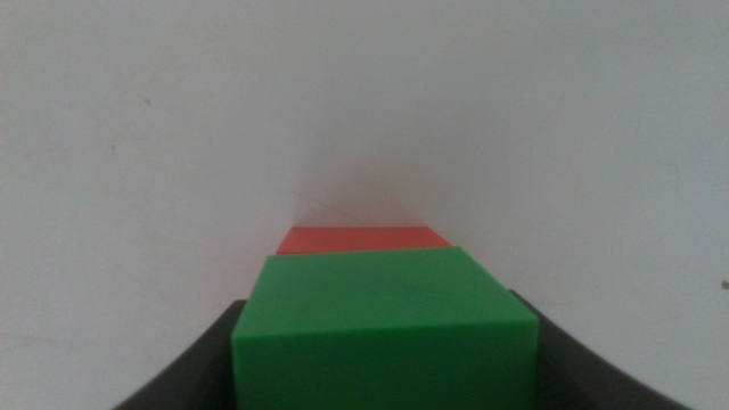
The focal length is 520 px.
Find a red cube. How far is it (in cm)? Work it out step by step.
Position in the image: (363, 238)
Edge pixels: (282, 241), (438, 235)
Apparent size = sqrt((438 - 282)**2 + (241 - 235)**2) = 156 px
Real size ~ 5.5 cm
Depth = focal length * real size / apparent size = 520 * 5.5 / 156 = 18.3 cm
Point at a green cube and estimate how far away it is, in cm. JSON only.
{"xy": [385, 330], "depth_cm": 9.0}
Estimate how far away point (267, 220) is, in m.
0.18
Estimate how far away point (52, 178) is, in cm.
17.3
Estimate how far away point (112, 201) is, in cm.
17.5
